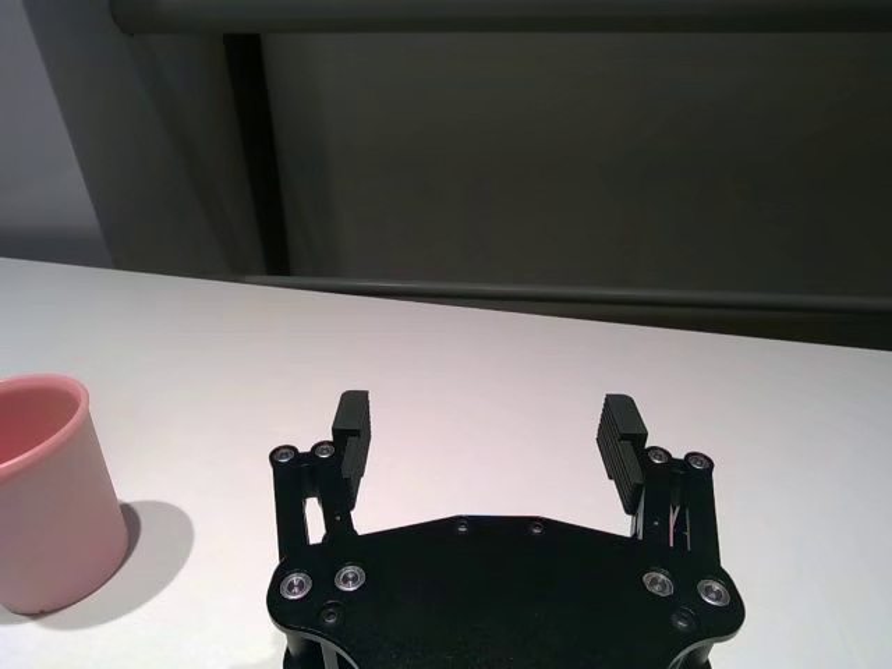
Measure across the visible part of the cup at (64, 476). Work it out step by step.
True size ≈ 9.8 cm
Edge pixels: (64, 377), (64, 606)
Size in the image = 606 − 377 = 229 px
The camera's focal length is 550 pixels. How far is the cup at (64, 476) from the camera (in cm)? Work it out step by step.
Distance from the camera = focal length × true size ÷ size in the image = 550 × 9.8 ÷ 229 = 23.5 cm
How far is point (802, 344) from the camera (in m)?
0.418
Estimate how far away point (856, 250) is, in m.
0.863
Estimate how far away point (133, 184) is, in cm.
64.6
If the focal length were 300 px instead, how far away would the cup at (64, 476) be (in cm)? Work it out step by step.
Distance from the camera = focal length × true size ÷ size in the image = 300 × 9.8 ÷ 229 = 12.8 cm
